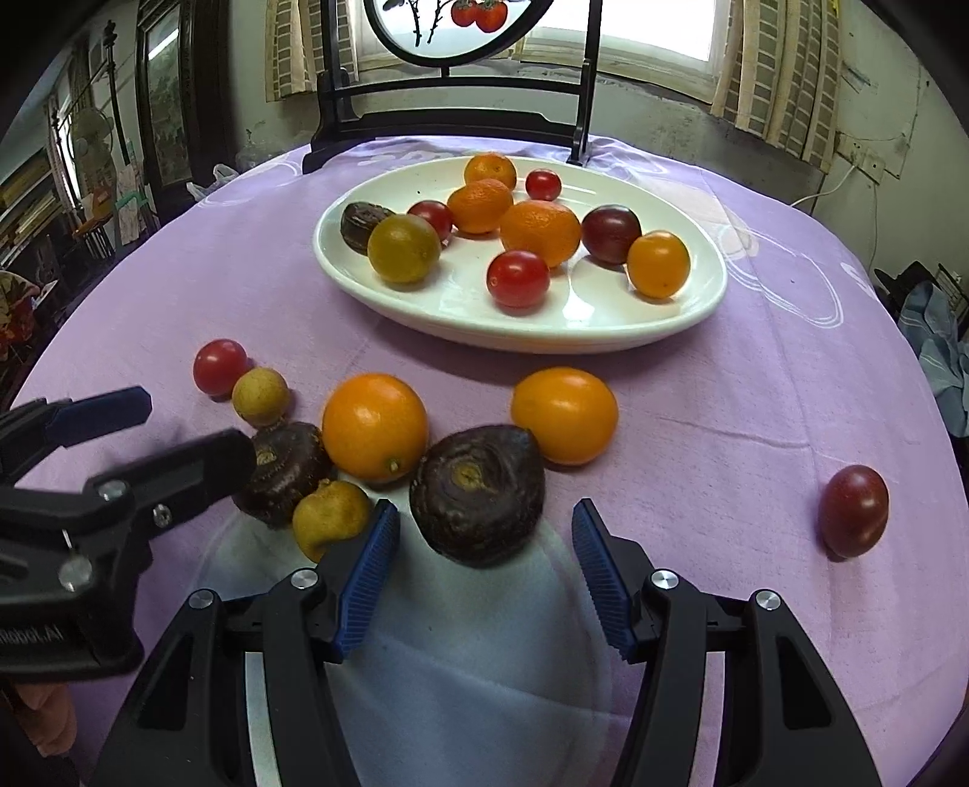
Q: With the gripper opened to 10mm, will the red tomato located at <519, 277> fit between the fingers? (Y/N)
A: N
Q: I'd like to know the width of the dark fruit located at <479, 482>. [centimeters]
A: Something like 4.2cm.
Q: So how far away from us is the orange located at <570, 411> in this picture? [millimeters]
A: Roughly 121mm from the viewpoint.
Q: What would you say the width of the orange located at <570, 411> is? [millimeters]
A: That'd be about 36mm.
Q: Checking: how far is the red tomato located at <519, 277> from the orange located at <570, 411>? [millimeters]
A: Best guess: 74mm.
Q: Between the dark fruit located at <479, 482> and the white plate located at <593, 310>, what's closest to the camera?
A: The dark fruit sits closer.
